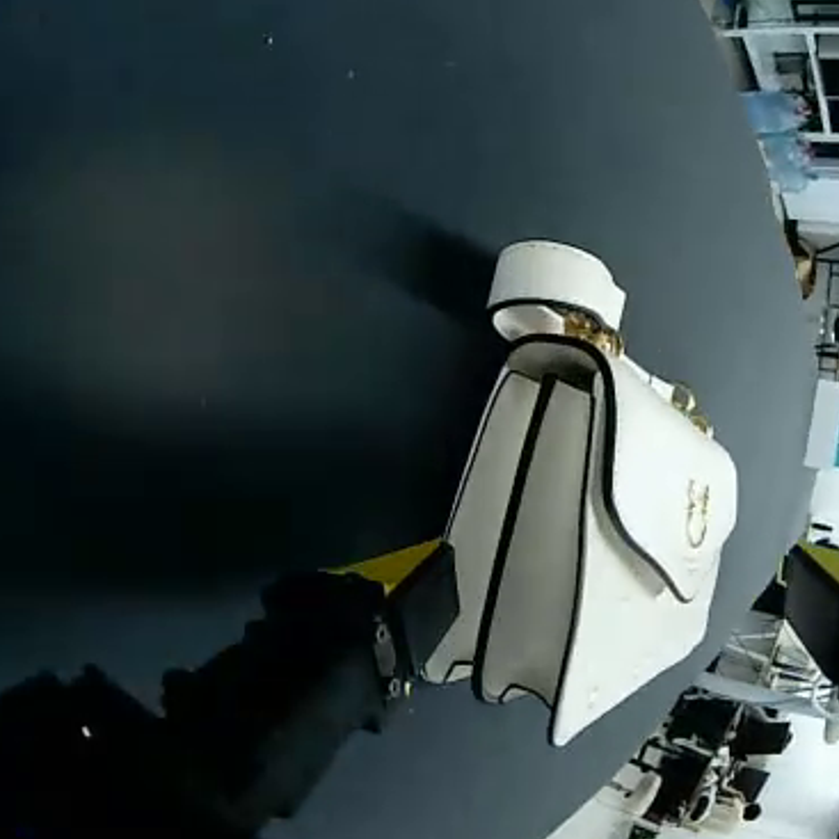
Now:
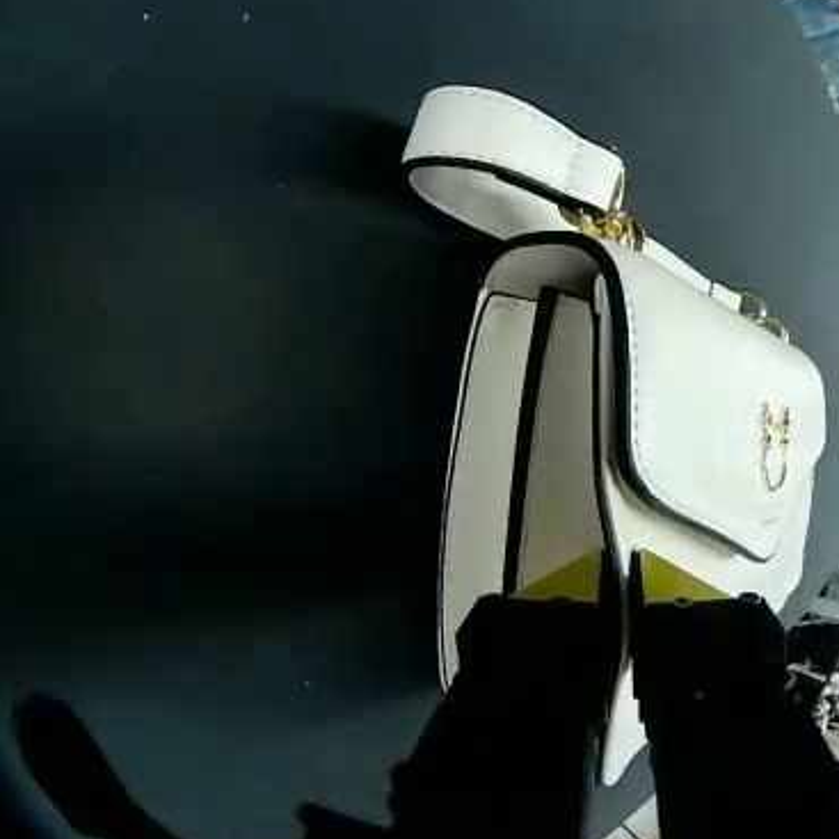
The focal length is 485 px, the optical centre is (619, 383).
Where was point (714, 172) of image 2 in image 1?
[668, 281]
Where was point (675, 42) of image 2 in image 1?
[659, 162]
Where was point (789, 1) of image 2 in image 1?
[751, 96]
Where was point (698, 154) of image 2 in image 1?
[659, 265]
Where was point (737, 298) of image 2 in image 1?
[670, 389]
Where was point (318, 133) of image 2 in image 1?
[393, 214]
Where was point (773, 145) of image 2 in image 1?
[719, 256]
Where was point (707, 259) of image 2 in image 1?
[652, 356]
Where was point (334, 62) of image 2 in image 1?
[413, 151]
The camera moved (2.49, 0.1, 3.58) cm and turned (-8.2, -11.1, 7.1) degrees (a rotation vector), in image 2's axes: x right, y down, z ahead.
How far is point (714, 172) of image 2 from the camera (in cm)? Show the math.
Same point in image 1: (668, 281)
Lens distortion: too large to triangulate
Depth by eye ≈ 24.0 cm
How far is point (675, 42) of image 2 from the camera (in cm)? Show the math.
Same point in image 1: (659, 162)
Lens distortion: too large to triangulate
Depth by eye ≈ 19.9 cm
